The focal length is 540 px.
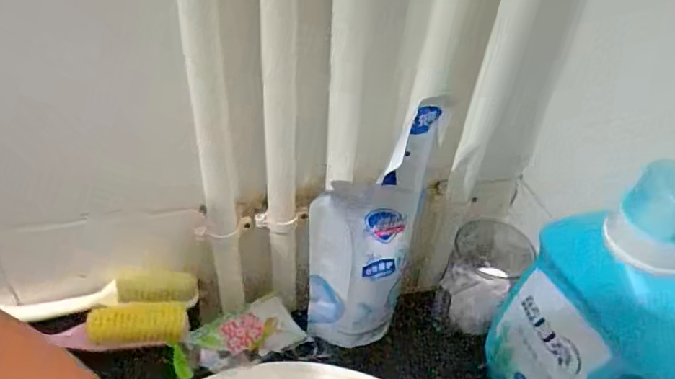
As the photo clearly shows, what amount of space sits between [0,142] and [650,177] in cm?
51.3

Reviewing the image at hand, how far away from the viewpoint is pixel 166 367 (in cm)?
49.7

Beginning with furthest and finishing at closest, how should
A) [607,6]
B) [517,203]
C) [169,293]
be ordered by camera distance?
1. [517,203]
2. [169,293]
3. [607,6]

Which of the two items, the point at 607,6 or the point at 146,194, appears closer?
the point at 607,6

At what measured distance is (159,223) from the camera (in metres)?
0.506

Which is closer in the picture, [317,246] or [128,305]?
[317,246]

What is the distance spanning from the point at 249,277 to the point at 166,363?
11.0 centimetres

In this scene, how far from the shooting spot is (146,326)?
0.514m

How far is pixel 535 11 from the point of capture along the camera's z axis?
0.467 m

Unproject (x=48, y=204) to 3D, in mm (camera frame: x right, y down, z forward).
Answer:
(-265, 14, 491)

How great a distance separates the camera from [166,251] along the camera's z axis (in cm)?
51.9

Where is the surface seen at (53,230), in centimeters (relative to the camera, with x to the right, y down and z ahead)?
(-26.5, 3.8, 49.9)

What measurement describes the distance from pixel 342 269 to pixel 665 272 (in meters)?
0.238

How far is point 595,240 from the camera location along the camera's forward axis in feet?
1.233

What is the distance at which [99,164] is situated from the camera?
476mm

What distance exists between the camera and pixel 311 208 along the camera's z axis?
42.4 cm

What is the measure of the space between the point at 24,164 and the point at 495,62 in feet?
1.413

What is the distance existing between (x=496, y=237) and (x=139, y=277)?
370 mm

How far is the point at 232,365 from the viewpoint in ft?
1.614

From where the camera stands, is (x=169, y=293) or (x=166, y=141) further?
(x=169, y=293)

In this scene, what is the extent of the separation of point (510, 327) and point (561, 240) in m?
0.111

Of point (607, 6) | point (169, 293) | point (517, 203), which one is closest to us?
point (607, 6)

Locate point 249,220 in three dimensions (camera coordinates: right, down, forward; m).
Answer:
(-0.081, 0.029, 0.493)
